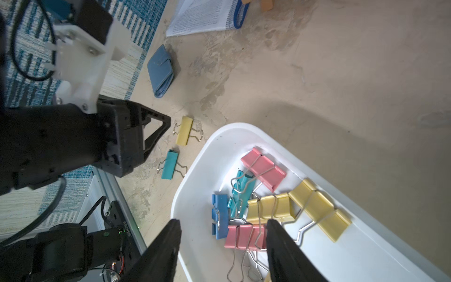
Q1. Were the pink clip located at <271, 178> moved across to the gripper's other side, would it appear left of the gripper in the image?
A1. yes

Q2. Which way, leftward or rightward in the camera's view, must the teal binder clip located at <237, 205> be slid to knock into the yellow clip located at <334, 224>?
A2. rightward

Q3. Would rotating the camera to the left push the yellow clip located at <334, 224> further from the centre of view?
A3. yes

